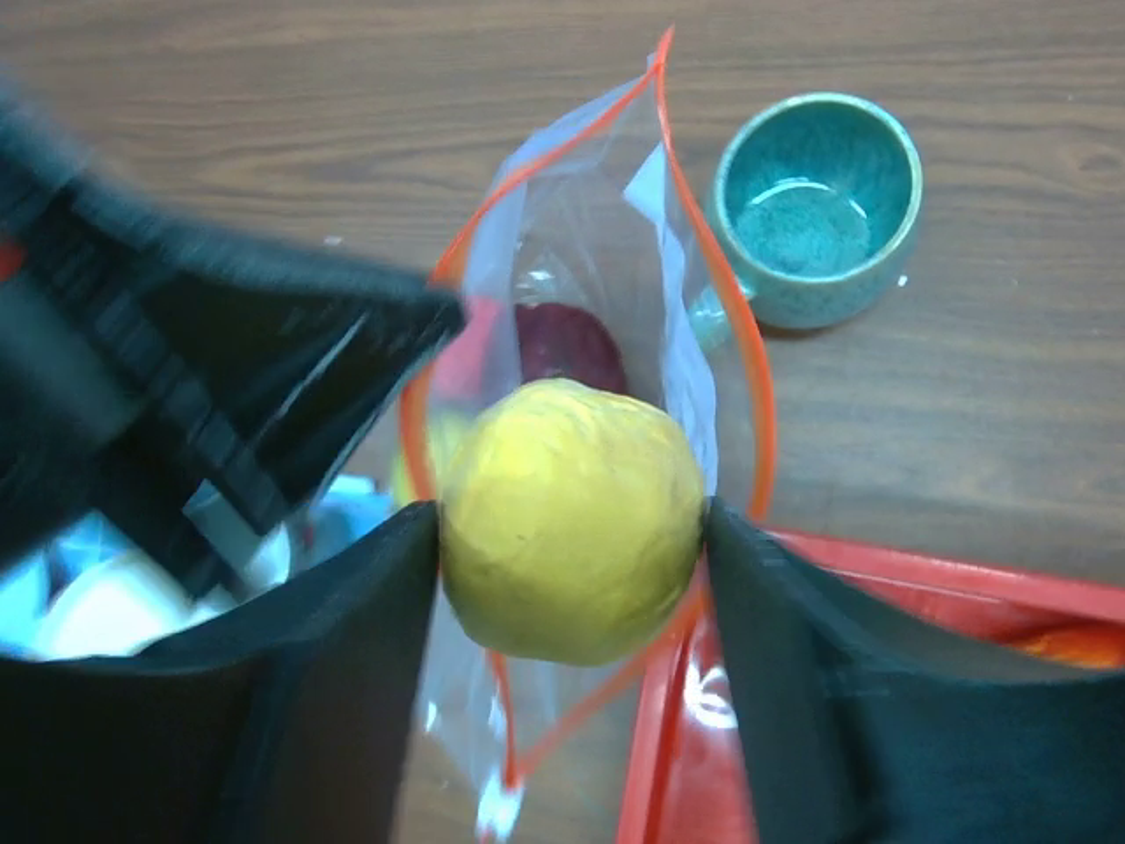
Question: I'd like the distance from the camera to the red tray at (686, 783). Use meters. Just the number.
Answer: 0.388

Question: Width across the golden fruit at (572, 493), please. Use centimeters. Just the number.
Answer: 5.0

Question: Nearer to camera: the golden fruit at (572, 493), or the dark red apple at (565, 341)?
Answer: golden fruit

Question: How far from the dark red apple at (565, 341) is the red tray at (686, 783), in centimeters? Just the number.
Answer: 25.7

